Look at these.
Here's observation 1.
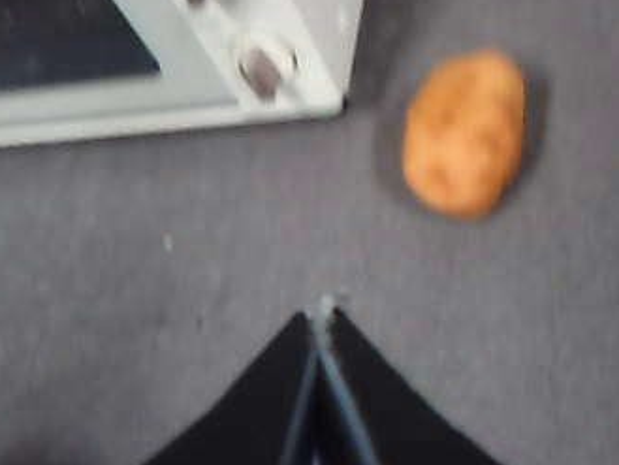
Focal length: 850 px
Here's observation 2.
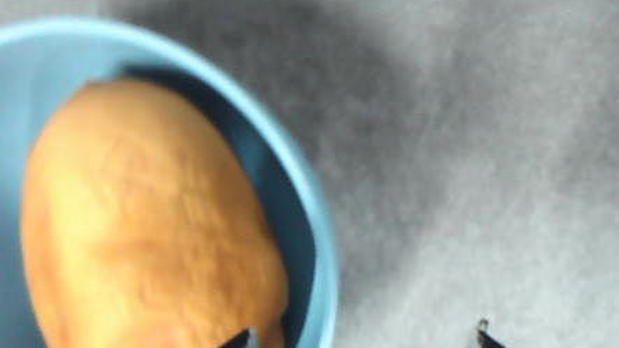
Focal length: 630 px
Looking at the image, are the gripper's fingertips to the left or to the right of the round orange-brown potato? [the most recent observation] right
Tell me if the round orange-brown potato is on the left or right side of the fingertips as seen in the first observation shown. right
